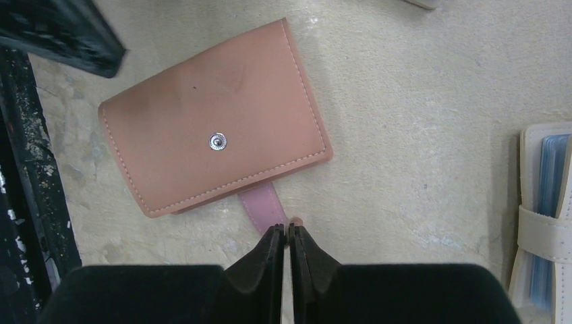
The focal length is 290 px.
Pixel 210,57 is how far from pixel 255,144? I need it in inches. Roughly 1.9 inches in a straight line.
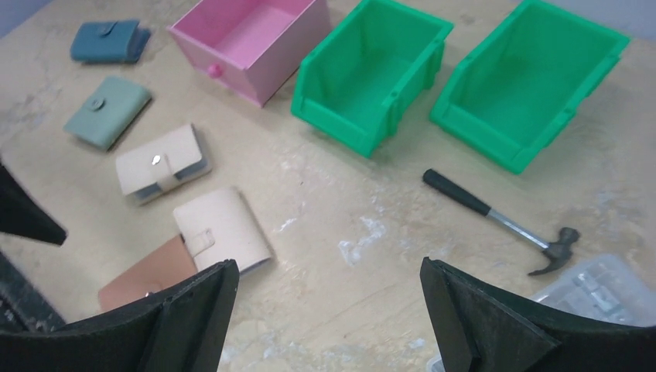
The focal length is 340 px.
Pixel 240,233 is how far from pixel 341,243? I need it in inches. Roughly 4.4 inches in a straight line.
